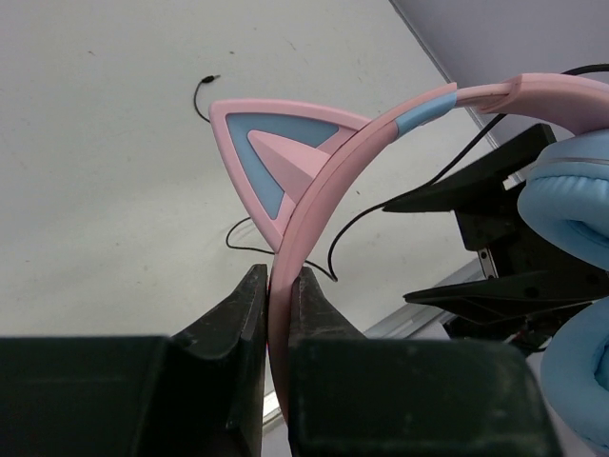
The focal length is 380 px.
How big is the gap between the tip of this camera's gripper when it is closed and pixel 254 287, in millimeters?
36

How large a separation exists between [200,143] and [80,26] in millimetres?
249

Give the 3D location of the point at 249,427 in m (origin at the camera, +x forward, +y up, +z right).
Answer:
(0.077, -0.041, -0.010)

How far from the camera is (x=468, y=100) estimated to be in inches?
5.10

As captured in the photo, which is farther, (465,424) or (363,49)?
(363,49)

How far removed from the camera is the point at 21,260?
1.368 ft

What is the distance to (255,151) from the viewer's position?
120 millimetres

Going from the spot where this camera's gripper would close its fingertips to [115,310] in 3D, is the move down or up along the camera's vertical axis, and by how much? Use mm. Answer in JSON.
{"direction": "down", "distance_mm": 74}

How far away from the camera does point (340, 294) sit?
518mm

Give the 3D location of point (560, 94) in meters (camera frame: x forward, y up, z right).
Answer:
(0.130, 0.048, 0.093)

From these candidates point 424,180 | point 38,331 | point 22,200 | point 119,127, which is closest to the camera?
point 38,331

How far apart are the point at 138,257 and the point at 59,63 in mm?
300

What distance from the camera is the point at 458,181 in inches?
11.14

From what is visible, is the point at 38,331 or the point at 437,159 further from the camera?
the point at 437,159

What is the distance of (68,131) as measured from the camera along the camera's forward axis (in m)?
0.482

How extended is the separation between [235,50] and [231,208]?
11.02 inches

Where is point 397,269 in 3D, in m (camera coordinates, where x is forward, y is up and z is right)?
(0.558, -0.056, 0.149)

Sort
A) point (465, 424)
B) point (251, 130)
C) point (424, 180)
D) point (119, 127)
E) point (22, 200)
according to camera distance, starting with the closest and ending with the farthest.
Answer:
1. point (465, 424)
2. point (251, 130)
3. point (22, 200)
4. point (119, 127)
5. point (424, 180)

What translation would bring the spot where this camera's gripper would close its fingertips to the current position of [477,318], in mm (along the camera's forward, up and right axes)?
(140, -51, 146)

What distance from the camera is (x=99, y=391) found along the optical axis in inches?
1.20

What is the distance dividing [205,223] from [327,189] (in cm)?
39.8

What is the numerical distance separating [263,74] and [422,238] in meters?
0.369

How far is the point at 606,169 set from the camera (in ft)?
0.410

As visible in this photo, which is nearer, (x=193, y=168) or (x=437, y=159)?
(x=193, y=168)

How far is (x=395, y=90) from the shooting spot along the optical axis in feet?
2.251

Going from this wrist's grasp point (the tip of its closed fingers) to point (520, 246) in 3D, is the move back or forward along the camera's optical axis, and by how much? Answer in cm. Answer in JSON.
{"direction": "forward", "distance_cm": 12.9}

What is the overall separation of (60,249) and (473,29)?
799mm
